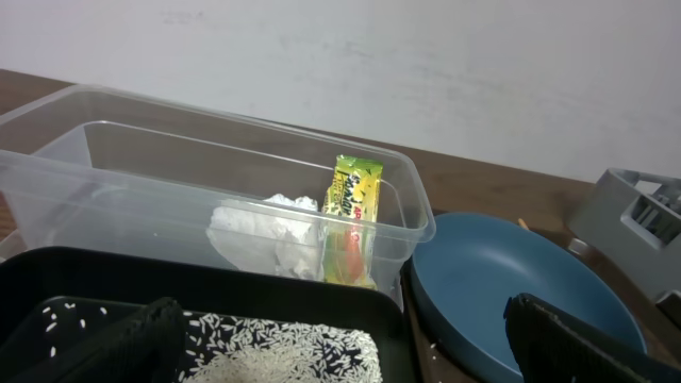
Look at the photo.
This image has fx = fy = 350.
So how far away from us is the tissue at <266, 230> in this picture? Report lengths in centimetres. 24.2
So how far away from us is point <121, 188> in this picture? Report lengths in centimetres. 21.7
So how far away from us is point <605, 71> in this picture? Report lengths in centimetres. 58.2
